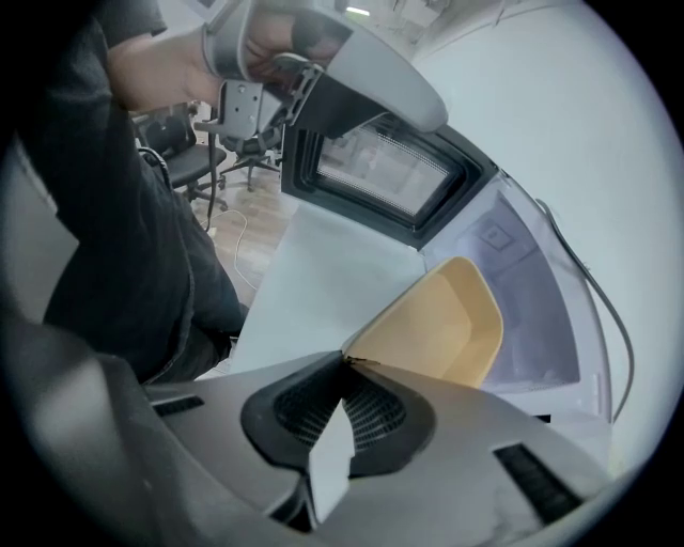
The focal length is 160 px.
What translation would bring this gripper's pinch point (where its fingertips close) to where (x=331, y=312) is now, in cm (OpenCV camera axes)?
(-0.9, 1.5, 14.8)

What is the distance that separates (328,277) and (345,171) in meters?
0.20

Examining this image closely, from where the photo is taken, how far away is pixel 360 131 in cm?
21.0

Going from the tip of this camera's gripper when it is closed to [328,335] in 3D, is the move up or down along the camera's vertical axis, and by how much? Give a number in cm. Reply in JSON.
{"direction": "down", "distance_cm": 4.8}

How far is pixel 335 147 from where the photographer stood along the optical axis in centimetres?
24.2

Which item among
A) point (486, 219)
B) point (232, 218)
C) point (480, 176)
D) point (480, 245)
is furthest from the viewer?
point (232, 218)

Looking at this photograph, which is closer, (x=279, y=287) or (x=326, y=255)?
(x=279, y=287)

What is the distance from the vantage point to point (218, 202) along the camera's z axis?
115.7 centimetres

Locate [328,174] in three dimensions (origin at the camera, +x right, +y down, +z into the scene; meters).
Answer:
(-0.025, -0.186, 0.286)

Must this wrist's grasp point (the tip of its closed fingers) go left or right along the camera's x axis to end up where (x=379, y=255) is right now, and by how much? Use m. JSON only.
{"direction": "right", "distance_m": 0.087}

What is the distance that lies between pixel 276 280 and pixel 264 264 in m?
0.92

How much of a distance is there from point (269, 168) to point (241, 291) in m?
1.28

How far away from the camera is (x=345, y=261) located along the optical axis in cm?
30.4

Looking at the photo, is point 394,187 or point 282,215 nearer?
point 394,187

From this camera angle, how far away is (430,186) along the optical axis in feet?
0.82

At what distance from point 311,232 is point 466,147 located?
305mm

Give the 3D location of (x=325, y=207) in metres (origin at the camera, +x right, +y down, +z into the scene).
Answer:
(-0.035, -0.136, 0.337)

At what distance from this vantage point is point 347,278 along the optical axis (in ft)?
0.95

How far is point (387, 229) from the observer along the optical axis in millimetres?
341

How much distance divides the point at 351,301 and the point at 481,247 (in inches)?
13.46

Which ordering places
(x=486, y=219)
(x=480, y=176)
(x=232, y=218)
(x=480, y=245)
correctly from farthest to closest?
(x=232, y=218) → (x=480, y=245) → (x=486, y=219) → (x=480, y=176)

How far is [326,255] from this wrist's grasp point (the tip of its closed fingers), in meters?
0.21

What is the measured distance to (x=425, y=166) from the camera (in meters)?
0.23

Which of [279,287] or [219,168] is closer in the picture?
[279,287]

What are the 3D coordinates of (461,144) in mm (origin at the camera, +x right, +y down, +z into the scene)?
(179, -188, 172)

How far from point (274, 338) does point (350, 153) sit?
0.33 metres

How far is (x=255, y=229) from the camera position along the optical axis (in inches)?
45.18
